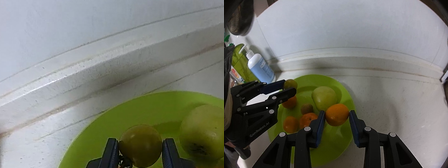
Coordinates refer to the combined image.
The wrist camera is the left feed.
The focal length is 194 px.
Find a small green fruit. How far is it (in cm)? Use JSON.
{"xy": [141, 145], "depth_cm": 10.9}
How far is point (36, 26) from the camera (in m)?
0.156
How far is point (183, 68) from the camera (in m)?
0.257
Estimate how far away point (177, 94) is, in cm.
20.3
